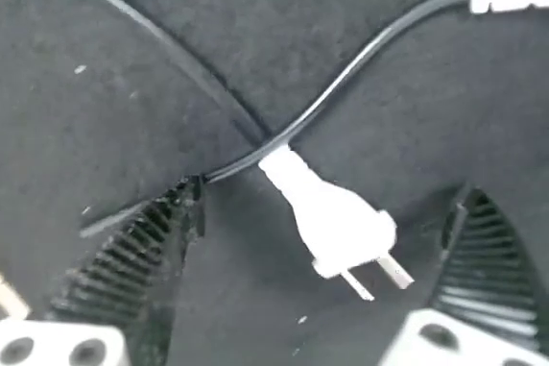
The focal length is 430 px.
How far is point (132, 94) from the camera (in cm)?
11.4
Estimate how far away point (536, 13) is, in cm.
9.3
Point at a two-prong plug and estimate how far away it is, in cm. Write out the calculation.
Pixel: (343, 236)
Edge pixels: (301, 239), (368, 203)
Apparent size = sqrt((368 - 301)**2 + (239 - 203)**2) = 76 px
Actual size ~ 2.2 cm
Depth = focal length * actual size / apparent size = 430 * 2.2 / 76 = 12.4 cm
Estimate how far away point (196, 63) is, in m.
0.108
